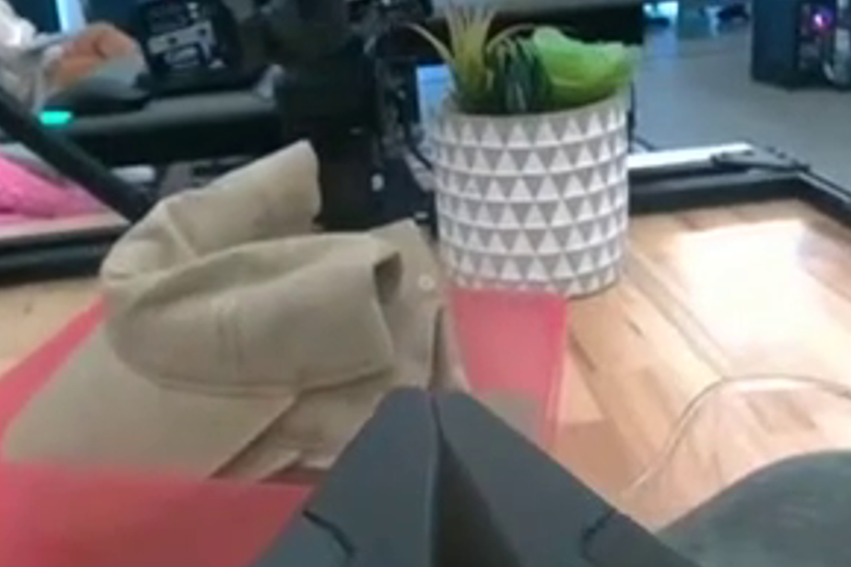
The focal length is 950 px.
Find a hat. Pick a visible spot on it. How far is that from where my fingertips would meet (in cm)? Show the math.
Where the fingertips would meet: pixel (440, 431), depth ≈ 10.9 cm
Hat: pixel (253, 342), depth ≈ 36.0 cm
Ahead = object depth - fingertip depth = 36.0 - 10.9 = 25.1 cm
Right of the fingertips ≈ -4.6 cm
Down from the fingertips ≈ 0.9 cm
Total distance = √(ahead² + right² + down²) = √(25.1² + (-4.6)² + 0.9²) = 25.5 cm
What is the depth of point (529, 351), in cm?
46.7
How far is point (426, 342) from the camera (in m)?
0.364
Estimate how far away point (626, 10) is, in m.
1.061
